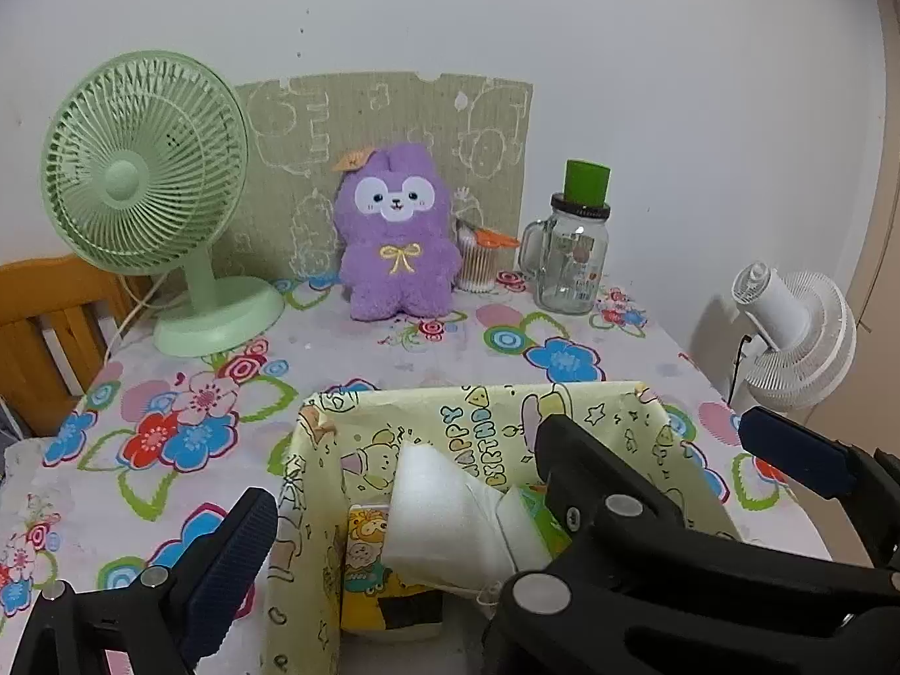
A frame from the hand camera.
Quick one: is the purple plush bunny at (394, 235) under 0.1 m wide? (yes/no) no
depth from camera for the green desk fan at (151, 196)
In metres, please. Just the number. 0.250
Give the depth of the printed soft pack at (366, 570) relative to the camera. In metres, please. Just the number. 0.192
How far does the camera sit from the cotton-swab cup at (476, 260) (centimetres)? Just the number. 48.7
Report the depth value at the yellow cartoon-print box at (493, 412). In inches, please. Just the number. 8.4
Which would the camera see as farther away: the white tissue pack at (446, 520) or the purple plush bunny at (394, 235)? purple plush bunny
